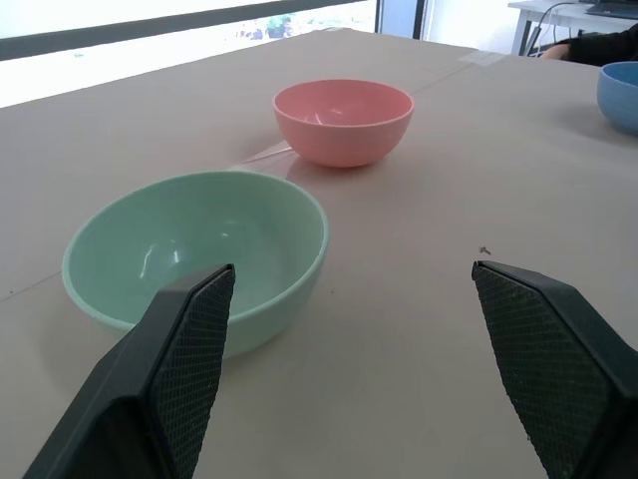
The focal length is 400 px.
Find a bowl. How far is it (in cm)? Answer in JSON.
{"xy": [369, 114], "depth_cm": 41.6}
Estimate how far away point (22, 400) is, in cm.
19.8
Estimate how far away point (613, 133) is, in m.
0.451
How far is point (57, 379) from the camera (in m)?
0.206
